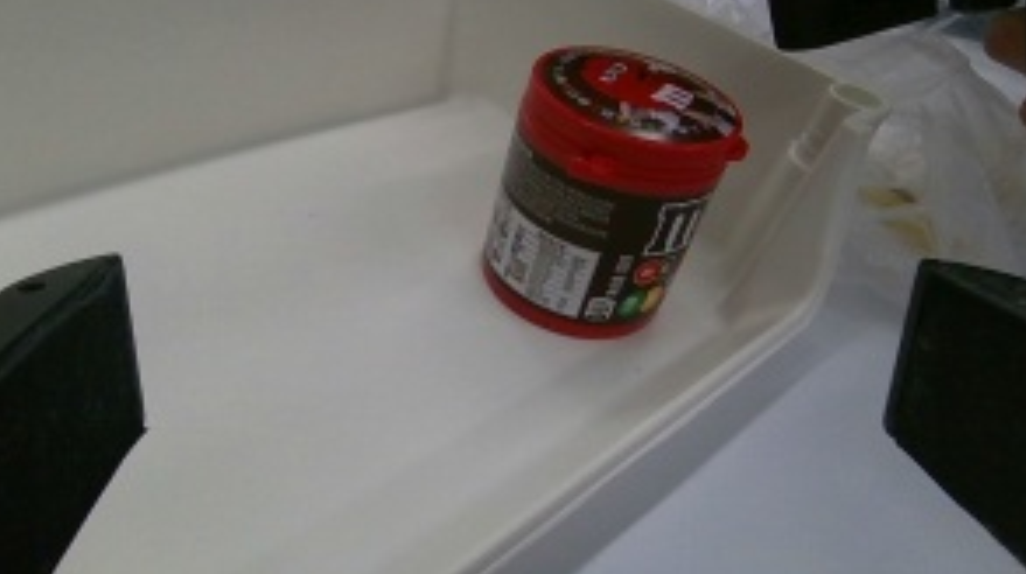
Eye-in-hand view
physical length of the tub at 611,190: 91 mm
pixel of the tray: 43,78
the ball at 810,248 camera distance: not in view
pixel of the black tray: black tray not visible
